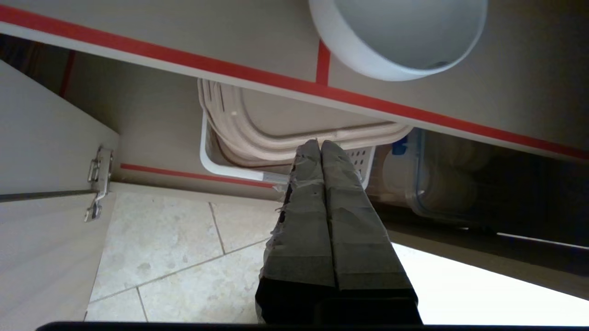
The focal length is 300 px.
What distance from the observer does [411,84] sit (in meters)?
0.241

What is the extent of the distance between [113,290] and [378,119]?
59.6 cm

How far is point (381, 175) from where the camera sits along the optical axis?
0.560 metres

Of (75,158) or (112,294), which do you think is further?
(112,294)

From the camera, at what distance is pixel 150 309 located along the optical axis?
1.982 feet

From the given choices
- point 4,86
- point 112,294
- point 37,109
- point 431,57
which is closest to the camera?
point 431,57

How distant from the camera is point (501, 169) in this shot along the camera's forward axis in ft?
1.798

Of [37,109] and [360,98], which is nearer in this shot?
[360,98]

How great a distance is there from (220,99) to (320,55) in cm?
12.1

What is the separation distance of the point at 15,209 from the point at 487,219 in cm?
65.9

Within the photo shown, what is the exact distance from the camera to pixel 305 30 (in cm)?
21.0

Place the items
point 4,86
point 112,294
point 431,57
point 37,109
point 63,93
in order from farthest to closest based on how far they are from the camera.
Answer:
1. point 112,294
2. point 63,93
3. point 37,109
4. point 4,86
5. point 431,57

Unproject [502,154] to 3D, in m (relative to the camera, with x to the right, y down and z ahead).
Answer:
(0.381, -0.029, 0.544)

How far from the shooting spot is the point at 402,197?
1.699 feet

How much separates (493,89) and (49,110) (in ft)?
1.360

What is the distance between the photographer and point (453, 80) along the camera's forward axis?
254 mm

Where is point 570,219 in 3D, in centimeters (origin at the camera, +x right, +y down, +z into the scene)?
(48.0, 8.6, 51.4)

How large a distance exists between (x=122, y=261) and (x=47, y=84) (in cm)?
35.0

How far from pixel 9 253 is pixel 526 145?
48.1 cm

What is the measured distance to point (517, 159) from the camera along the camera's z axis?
55.8 cm

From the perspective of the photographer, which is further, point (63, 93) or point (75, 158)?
point (63, 93)

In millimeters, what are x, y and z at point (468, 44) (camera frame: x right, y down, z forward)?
(105, -76, 179)

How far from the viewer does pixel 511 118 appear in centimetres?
27.4
